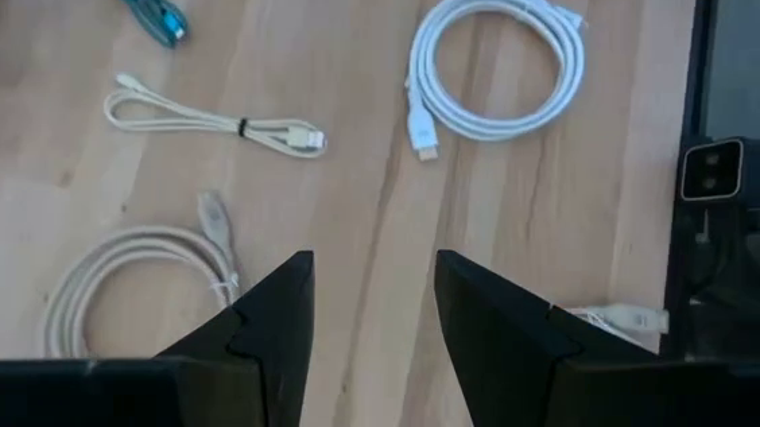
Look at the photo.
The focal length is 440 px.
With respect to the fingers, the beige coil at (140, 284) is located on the left.
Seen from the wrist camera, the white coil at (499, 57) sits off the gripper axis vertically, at 4 cm up.
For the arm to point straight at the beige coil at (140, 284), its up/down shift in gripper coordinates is 12 cm down.
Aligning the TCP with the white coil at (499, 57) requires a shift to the right.
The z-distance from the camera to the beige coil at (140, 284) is 32 cm.
